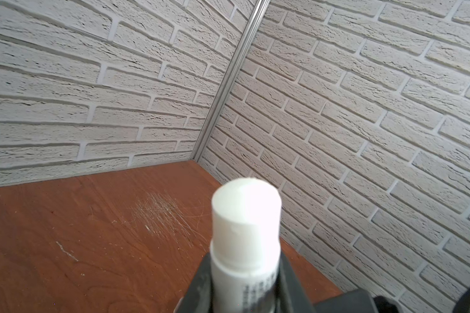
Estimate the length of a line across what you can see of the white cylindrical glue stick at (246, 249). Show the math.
Physical size ≈ 2.4 cm
Opposite edges: (210, 249), (280, 250)
Size in the image = √((280 - 210)² + (250 - 249)²) = 70 px
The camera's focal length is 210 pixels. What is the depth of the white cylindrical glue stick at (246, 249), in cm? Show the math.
Depth = focal length · physical size / size in the image = 210 · 2.4 / 70 = 7.2 cm
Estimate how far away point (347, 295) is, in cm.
13.4
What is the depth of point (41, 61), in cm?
38.6
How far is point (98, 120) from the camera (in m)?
0.52
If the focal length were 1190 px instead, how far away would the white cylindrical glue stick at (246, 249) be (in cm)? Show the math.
Depth = focal length · physical size / size in the image = 1190 · 2.4 / 70 = 40.8 cm
